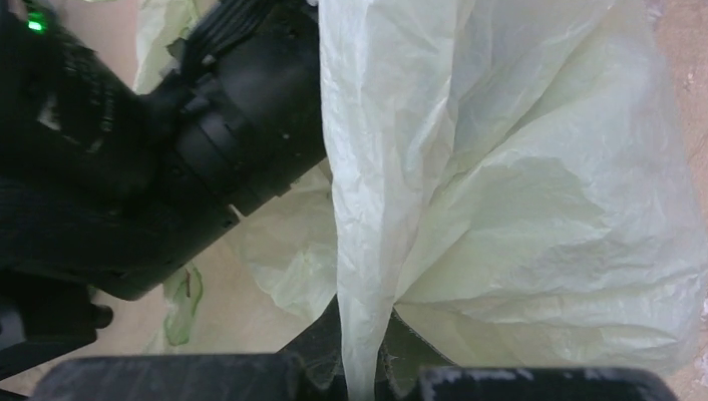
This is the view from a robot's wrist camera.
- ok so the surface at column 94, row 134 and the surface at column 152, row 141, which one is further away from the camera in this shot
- the surface at column 152, row 141
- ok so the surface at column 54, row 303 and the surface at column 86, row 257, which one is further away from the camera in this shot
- the surface at column 54, row 303
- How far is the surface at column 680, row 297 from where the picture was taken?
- 14.6 cm
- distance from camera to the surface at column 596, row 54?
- 15.6 cm
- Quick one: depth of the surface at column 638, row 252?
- 14.5 cm
